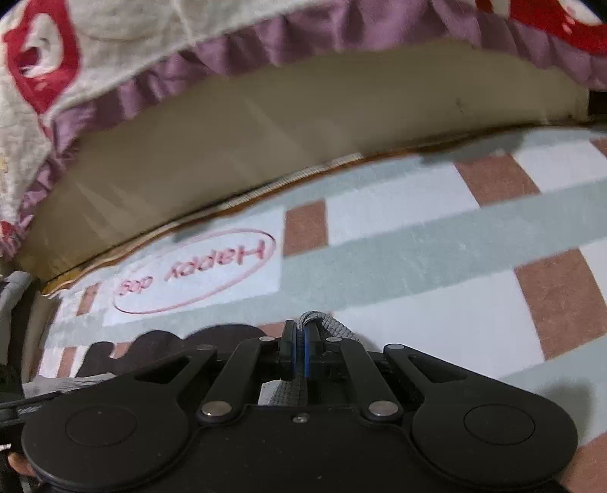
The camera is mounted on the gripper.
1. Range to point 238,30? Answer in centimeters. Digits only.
17.9
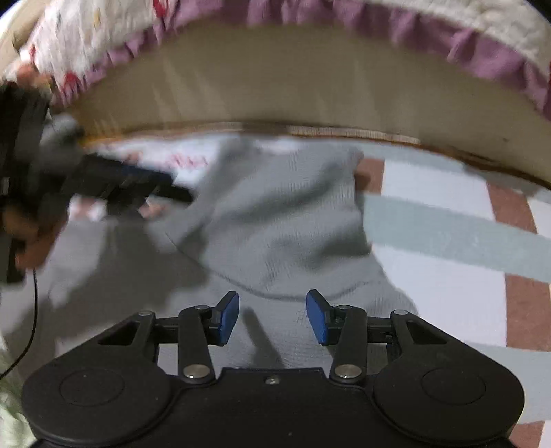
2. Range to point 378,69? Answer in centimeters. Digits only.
24.1
